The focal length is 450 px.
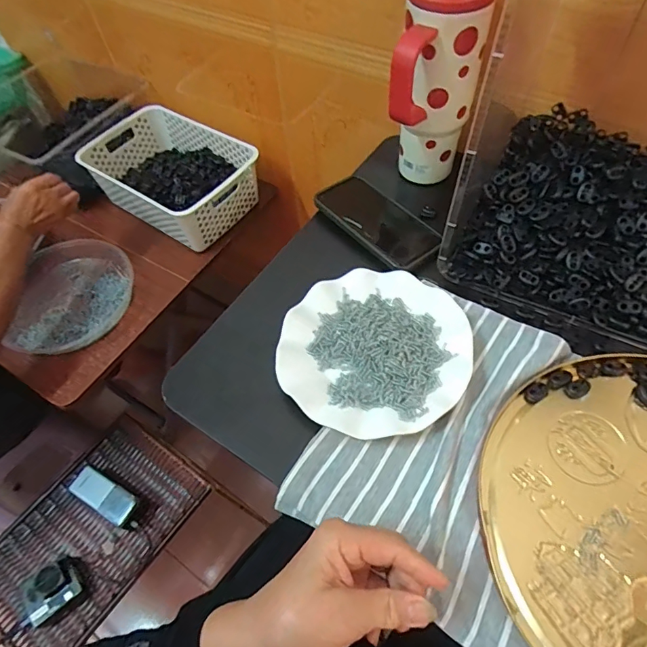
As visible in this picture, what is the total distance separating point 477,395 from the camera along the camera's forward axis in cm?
42.4

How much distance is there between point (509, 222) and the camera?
472 mm

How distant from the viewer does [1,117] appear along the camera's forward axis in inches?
47.38

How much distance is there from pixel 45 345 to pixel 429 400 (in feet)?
2.218

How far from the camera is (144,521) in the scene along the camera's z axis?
2.585ft

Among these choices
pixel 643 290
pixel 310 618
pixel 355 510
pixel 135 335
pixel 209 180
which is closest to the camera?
pixel 310 618

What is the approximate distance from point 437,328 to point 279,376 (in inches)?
6.50

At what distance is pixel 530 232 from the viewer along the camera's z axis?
1.519 feet

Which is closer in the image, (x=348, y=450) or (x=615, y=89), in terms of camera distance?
(x=348, y=450)

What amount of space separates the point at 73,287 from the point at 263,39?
53.1 cm

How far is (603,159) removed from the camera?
45.6 cm

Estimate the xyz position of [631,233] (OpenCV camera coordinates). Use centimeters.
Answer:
(30.8, -9.0, 44.7)

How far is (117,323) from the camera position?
2.534 ft

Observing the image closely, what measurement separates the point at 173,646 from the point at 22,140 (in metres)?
1.382

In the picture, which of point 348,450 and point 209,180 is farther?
point 209,180

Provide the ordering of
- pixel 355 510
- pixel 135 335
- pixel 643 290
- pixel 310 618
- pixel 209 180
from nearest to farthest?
pixel 310 618 < pixel 355 510 < pixel 643 290 < pixel 135 335 < pixel 209 180

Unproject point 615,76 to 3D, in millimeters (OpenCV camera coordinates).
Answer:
(293, -248, 450)

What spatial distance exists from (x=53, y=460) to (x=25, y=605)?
0.561 meters

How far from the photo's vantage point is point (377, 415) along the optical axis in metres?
0.405

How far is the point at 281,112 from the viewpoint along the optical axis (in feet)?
2.562

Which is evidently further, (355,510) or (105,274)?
(105,274)

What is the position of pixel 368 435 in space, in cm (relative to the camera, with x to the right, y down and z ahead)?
(4.0, 9.9, 39.6)

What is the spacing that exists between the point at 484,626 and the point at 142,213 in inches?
31.23
